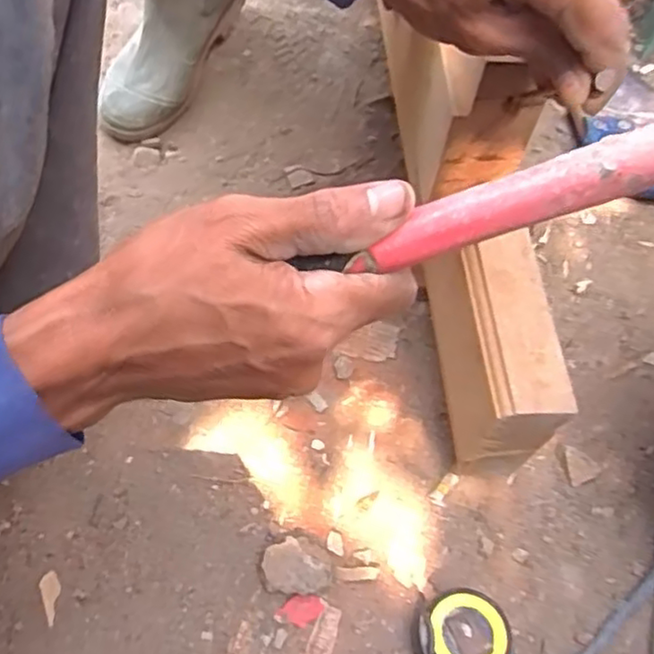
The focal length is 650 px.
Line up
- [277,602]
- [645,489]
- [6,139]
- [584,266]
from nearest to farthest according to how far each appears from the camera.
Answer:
[6,139] < [277,602] < [645,489] < [584,266]

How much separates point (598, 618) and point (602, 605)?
0.040 feet

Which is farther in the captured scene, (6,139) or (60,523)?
(60,523)

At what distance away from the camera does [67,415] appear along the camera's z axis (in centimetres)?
25.6

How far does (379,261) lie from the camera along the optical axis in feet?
0.84

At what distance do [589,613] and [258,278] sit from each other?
441 millimetres

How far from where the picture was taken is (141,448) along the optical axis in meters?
0.58

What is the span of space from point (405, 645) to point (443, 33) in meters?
0.43

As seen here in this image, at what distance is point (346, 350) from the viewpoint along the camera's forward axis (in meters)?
0.65

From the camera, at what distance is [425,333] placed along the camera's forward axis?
2.184ft

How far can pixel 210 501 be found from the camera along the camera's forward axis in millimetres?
559

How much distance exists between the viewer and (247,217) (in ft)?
0.82

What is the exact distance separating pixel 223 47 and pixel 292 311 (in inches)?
28.22

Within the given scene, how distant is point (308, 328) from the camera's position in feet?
0.82

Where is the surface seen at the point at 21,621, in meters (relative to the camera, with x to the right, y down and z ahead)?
(-0.242, 0.234, 0.490)

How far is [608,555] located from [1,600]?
1.641 ft

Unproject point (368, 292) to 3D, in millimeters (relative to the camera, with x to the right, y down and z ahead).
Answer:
(16, -13, 260)

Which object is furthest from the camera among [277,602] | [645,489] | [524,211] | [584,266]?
[584,266]

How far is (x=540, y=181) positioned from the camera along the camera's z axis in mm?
231

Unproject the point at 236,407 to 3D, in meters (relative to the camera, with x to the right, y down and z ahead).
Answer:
(-0.086, 0.076, 0.608)

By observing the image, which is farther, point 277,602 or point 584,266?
point 584,266

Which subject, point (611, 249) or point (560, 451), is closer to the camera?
point (560, 451)

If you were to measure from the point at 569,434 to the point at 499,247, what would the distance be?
0.652 feet
